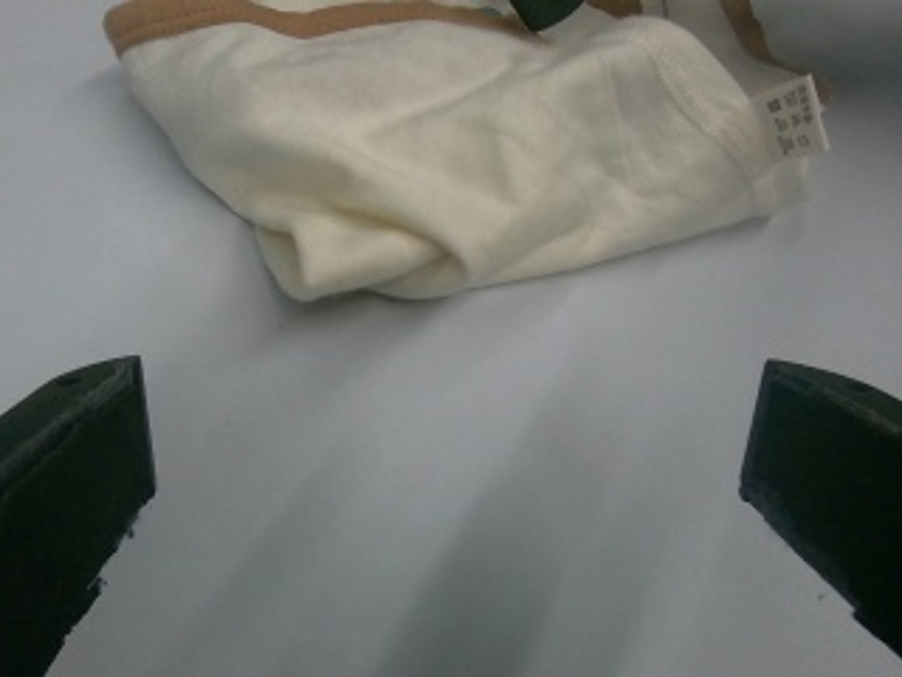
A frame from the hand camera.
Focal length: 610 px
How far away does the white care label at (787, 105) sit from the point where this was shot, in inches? 6.7 inches
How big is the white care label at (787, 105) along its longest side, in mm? 20 millimeters
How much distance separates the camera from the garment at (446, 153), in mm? 152 millimeters
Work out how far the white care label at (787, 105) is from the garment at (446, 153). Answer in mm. 100 millimeters
